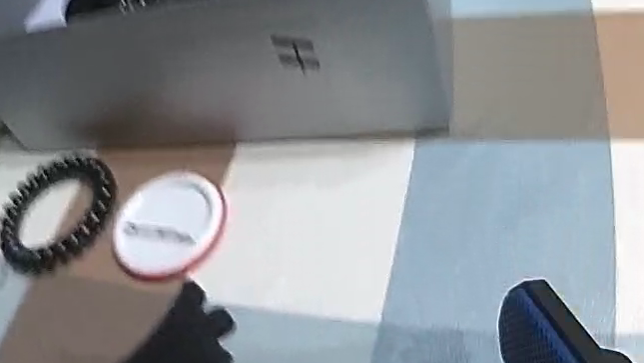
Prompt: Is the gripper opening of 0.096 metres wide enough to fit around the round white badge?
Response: Yep.

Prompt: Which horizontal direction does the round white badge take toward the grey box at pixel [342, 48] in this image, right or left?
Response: Right.

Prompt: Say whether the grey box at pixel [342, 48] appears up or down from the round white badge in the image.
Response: Up.

